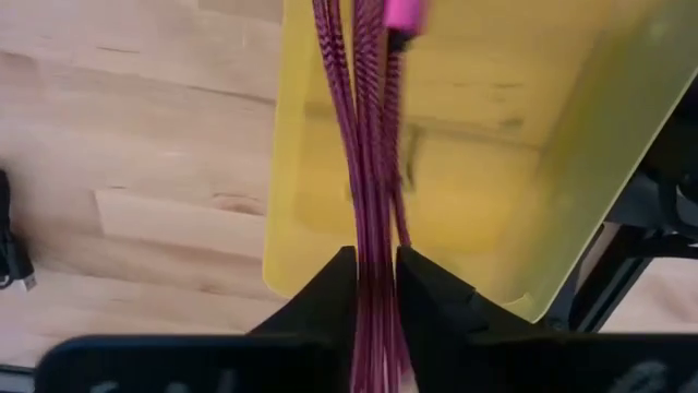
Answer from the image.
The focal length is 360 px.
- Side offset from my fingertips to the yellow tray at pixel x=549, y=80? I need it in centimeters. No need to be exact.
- Right: 12cm.
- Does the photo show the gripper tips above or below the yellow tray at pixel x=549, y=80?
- Below.
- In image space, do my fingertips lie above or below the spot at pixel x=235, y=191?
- Below.
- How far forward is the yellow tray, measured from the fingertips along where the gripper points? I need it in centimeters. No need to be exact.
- About 14cm.
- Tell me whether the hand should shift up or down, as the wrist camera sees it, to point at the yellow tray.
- Up.
